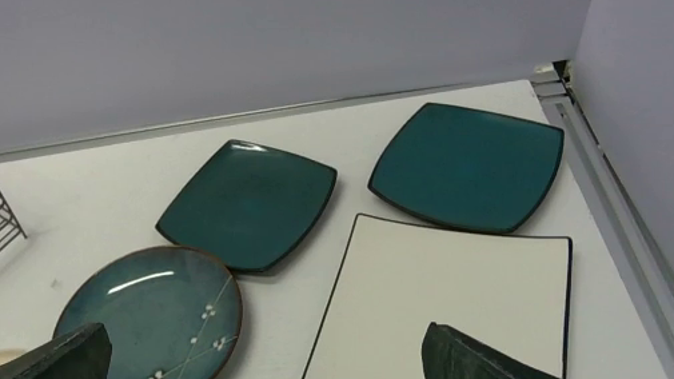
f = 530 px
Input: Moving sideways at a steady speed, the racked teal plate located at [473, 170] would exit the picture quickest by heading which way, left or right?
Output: right
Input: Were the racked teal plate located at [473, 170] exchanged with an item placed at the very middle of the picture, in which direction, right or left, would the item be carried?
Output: right
